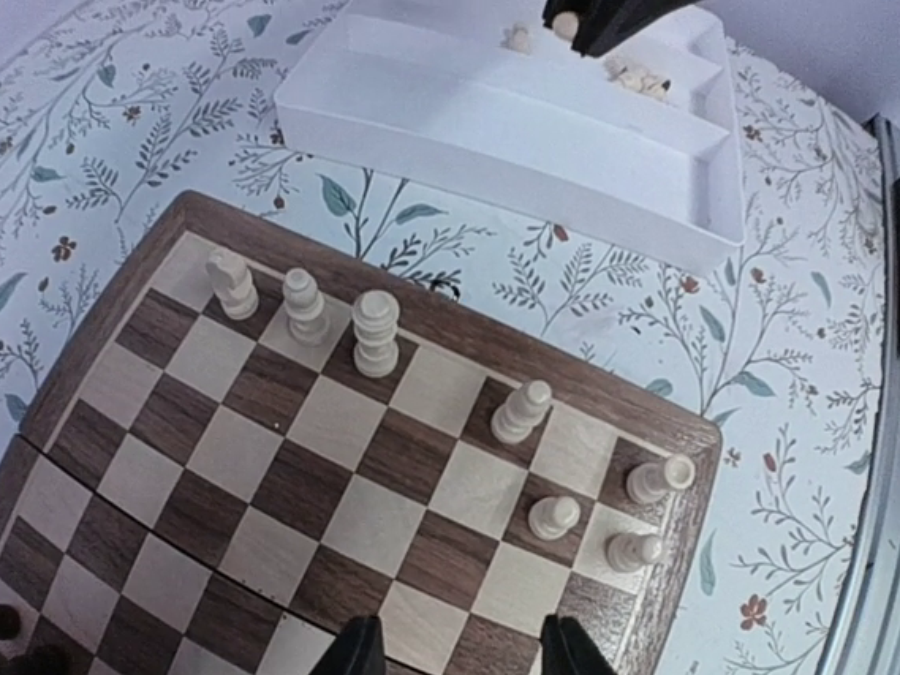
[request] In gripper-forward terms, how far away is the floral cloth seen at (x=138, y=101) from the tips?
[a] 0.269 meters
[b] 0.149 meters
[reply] a
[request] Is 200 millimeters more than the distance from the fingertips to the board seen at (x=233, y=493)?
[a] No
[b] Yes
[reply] b
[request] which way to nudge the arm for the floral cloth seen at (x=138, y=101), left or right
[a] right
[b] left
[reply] b
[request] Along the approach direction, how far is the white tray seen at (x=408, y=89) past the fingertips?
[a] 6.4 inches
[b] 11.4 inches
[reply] b
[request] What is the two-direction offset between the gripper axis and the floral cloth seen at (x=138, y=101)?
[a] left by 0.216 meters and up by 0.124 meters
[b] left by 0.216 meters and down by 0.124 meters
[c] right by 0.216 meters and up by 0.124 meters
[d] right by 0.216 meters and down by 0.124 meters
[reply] a
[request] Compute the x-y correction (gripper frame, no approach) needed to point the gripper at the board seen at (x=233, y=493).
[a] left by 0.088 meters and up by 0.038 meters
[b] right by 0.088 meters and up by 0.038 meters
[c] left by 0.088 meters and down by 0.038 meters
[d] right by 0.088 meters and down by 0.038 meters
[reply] c
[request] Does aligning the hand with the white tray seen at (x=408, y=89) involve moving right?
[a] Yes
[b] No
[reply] b
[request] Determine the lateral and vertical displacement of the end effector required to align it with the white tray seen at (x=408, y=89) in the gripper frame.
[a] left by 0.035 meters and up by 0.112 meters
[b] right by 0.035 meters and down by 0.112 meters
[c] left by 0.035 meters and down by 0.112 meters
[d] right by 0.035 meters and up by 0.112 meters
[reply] a
